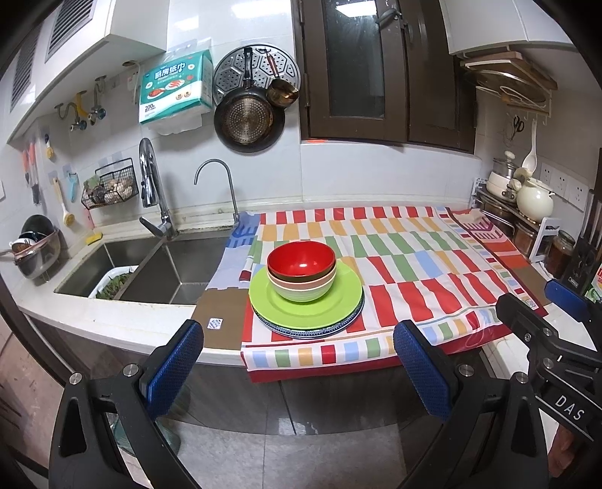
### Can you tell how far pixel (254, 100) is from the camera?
~570mm.

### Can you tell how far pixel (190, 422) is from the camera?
~783mm.

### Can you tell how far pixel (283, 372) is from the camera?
~359mm.

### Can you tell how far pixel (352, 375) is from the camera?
~420mm.

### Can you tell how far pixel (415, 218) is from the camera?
~742mm.

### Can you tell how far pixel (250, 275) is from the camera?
~516mm.

